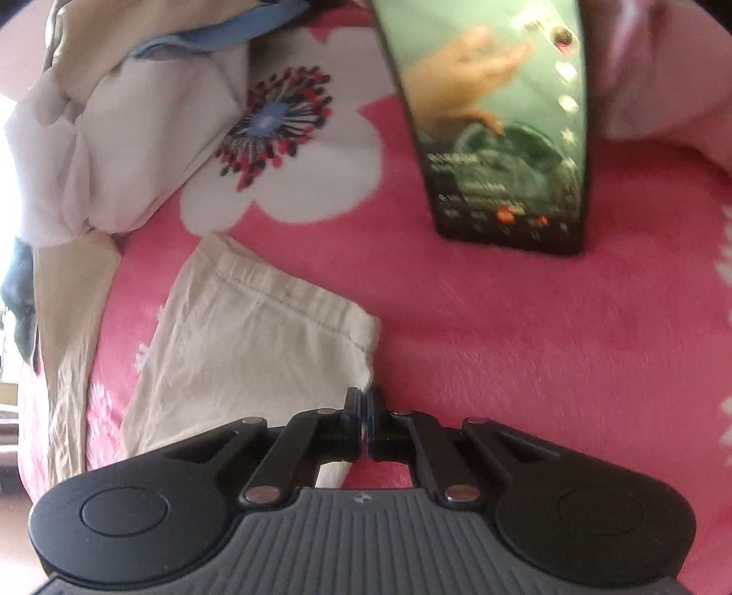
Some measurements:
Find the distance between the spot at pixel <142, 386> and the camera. I'd say 23.9 cm.
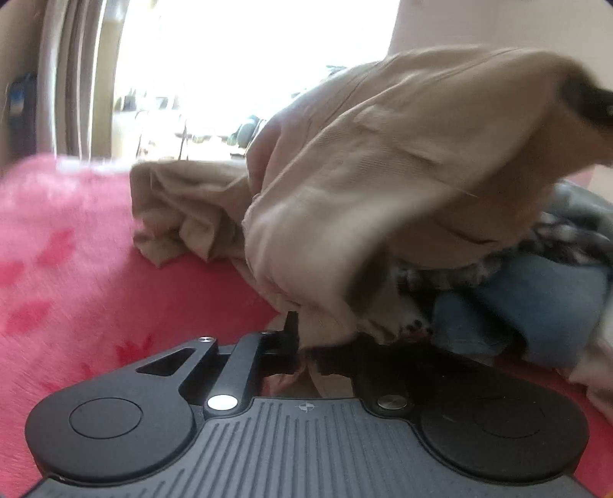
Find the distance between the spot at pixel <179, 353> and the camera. I'd say 8.2 cm.
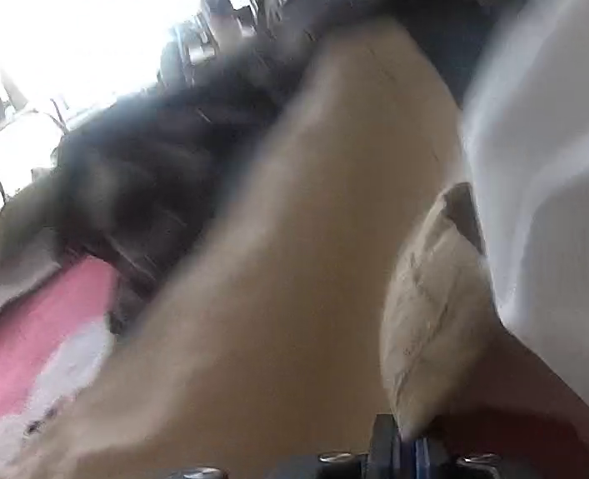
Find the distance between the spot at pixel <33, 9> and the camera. I'd say 232.9 cm.
